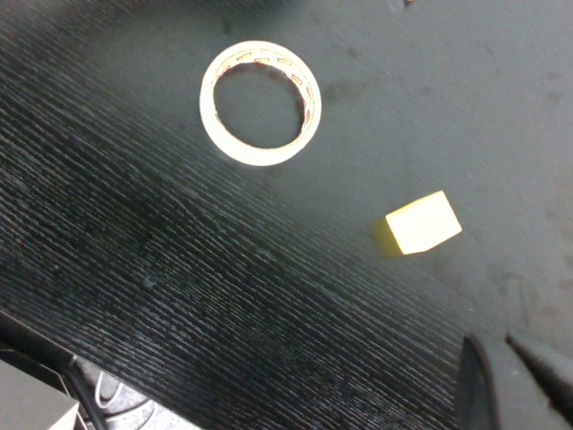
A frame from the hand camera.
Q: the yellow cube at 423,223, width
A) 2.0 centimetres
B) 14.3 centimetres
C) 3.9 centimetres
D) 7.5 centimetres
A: C) 3.9 centimetres
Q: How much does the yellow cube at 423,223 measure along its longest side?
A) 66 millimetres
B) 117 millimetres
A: A) 66 millimetres
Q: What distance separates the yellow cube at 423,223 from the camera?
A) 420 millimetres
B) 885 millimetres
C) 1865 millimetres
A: A) 420 millimetres
